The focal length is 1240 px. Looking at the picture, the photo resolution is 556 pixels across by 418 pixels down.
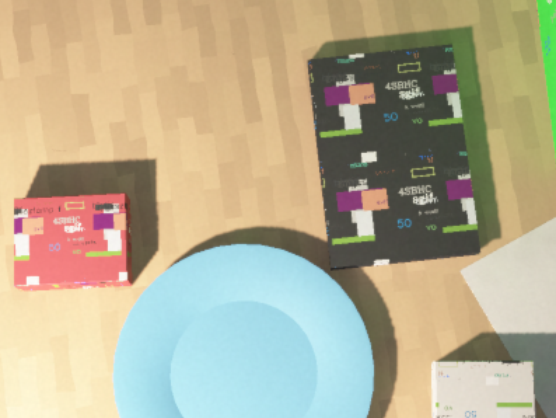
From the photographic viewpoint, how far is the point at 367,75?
39.86 inches

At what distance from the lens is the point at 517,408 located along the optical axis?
0.935 metres

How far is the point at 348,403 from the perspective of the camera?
95.5 cm

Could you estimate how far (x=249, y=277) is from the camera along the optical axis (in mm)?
980

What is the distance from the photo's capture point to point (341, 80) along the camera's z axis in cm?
101.2

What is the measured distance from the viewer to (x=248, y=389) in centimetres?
96.7

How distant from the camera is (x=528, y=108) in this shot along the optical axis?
101.5 centimetres

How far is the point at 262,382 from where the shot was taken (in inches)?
38.12

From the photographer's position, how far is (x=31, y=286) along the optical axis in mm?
973
